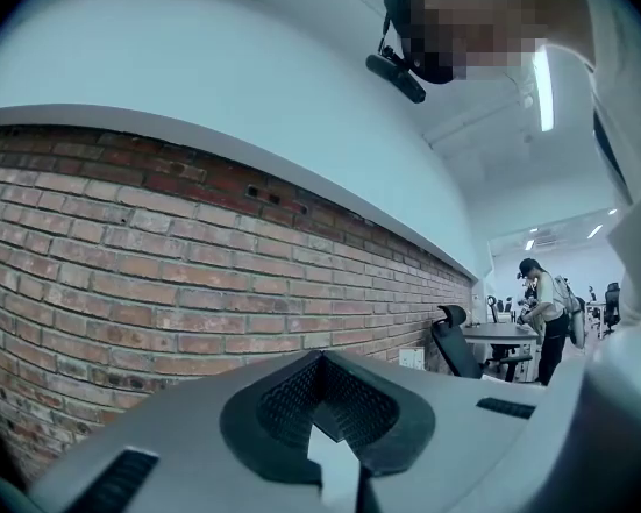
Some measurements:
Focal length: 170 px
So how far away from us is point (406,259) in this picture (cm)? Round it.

105 centimeters

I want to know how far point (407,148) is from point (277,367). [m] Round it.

1.57 meters

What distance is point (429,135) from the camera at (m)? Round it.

1.59 meters

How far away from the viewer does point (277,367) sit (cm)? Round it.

9 centimeters

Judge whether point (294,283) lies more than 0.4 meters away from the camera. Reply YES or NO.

YES

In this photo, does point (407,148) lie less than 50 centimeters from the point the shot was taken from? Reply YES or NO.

NO

